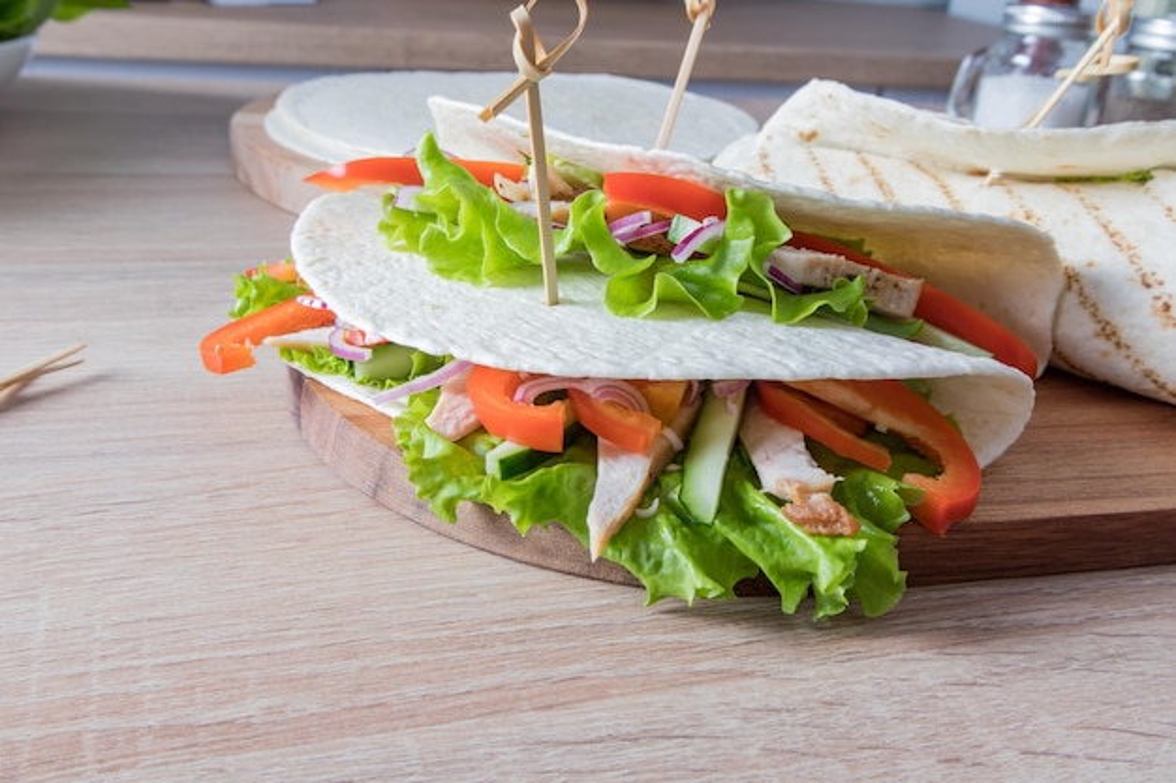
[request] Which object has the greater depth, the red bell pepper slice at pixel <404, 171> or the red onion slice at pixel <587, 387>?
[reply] red bell pepper slice
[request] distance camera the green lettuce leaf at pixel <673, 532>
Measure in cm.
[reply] 45.8
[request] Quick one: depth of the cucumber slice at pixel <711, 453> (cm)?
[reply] 47.6
